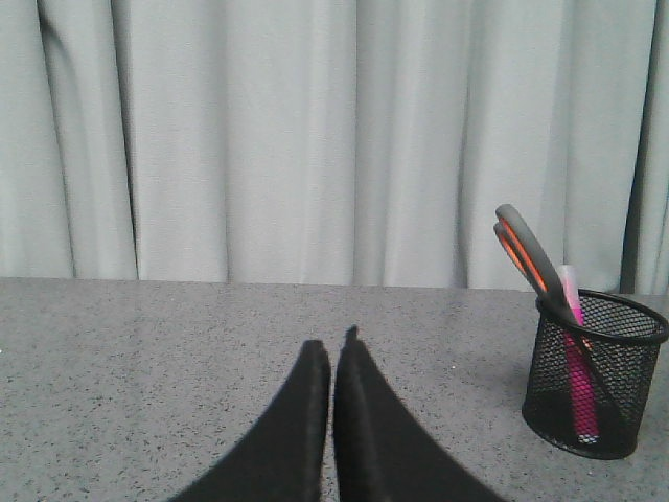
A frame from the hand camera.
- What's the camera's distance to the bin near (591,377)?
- 356 millimeters.
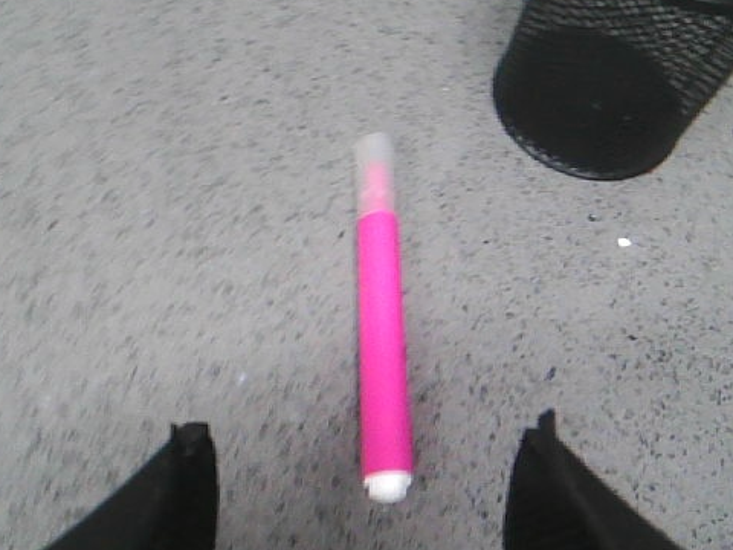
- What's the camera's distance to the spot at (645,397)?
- 262 millimeters.
